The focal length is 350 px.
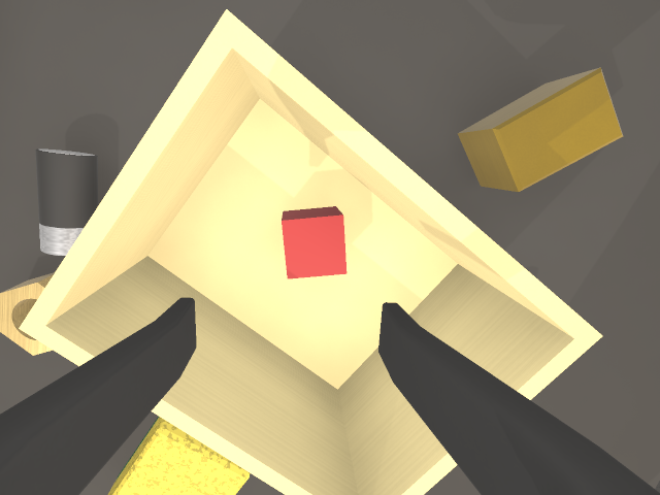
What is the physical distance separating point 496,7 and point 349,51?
2.86 inches

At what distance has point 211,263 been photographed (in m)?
0.190

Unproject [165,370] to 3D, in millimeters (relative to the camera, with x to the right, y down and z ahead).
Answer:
(-45, 33, 89)

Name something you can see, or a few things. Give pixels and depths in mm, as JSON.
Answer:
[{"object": "bin", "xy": [268, 332], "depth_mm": 204}, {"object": "block", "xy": [314, 242], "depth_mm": 164}, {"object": "battery", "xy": [65, 197], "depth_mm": 152}, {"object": "sponge", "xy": [176, 466], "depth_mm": 180}]

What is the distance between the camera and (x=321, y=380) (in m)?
0.213

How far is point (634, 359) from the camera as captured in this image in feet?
0.781

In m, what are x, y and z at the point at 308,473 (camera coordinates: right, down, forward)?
(-0.009, 0.091, 0.140)

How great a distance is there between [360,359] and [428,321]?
5.0cm

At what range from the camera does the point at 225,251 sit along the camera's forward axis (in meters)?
0.189

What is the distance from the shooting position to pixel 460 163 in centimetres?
19.5

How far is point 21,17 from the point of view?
15.2 cm

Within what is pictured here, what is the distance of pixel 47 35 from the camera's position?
156mm

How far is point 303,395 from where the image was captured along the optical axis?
18.5cm
